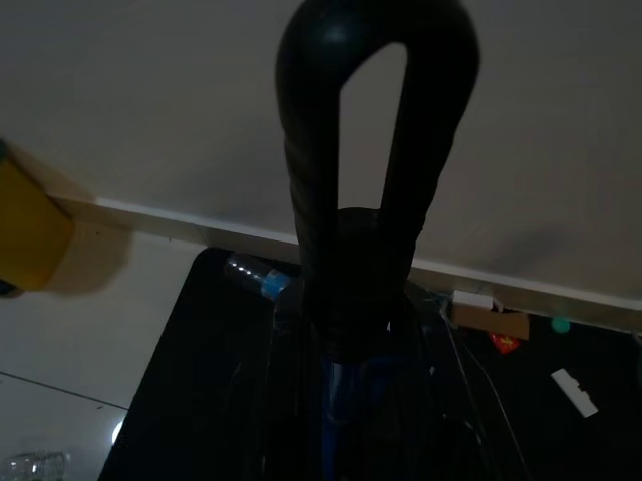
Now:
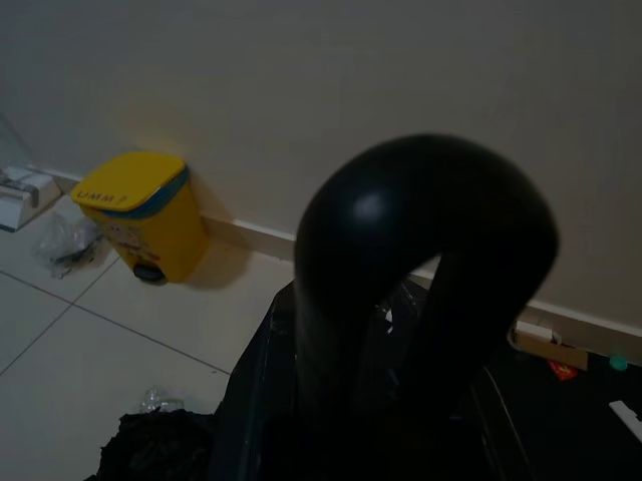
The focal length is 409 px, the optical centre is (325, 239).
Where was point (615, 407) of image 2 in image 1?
[557, 377]
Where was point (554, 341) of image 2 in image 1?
[494, 308]
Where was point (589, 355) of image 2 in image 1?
[530, 320]
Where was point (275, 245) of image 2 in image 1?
[156, 225]
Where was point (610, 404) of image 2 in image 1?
[552, 374]
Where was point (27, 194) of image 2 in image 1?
out of view
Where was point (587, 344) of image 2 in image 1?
[528, 306]
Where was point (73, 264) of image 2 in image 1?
out of view
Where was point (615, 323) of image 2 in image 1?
[561, 287]
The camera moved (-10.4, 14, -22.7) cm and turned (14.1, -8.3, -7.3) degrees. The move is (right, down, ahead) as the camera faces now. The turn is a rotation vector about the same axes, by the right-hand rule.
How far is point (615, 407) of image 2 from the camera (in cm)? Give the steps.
Match in image 1: (557, 377)
Lens distortion: small
With the camera's turn undone = (557, 377) rotated by (-14.1, 8.3, 7.3) degrees = (653, 568)
Parallax in y = 568 - 407 = 161 px
Pixels from centre = 568 - 239 = 329 px
Depth = (focal length * move down - pixels from centre * move ahead) / parallax = (409 * 14 - 329 * (-22.7)) / 161 = (5726 - (-7468.3)) / 161 = 13194.3 / 161 = 82.0 cm
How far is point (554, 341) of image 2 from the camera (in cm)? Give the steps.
Match in image 1: (494, 308)
Lens distortion: small
With the camera's turn undone = (494, 308) rotated by (-14.1, 8.3, 7.3) degrees = (568, 458)
Parallax in y = 458 - 341 = 117 px
Pixels from centre = 458 - 239 = 219 px
Depth = (focal length * move down - pixels from centre * move ahead) / parallax = (409 * 14 - 219 * (-22.7)) / 117 = (5726 - (-4971.3)) / 117 = 10697.3 / 117 = 91.4 cm
